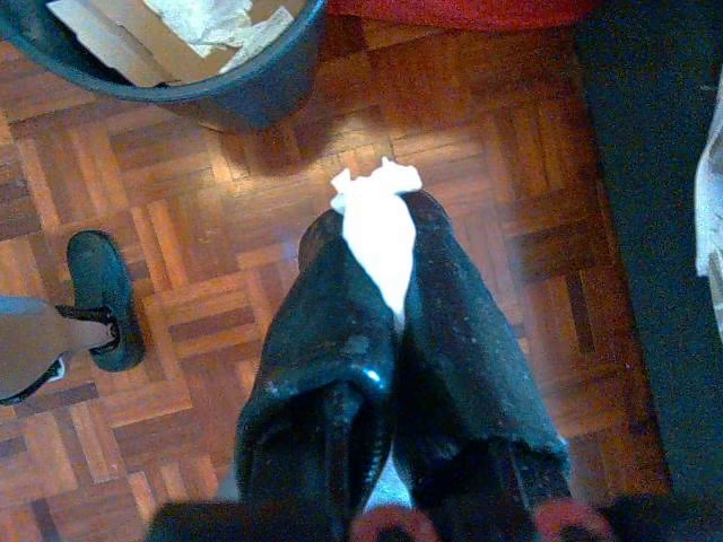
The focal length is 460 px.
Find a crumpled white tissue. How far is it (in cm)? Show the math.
Position in the image: (377, 227)
Endpoints: (342, 234), (414, 242)
Size in the image = √((414 − 342)² + (242 − 234)²) = 72 px
True size ≈ 1.0 cm
Distance from the camera = focal length × true size / size in the image = 460 × 1.0 / 72 = 6.4 cm
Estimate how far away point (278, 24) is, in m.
0.461
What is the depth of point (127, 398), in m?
0.658
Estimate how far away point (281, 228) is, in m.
0.640
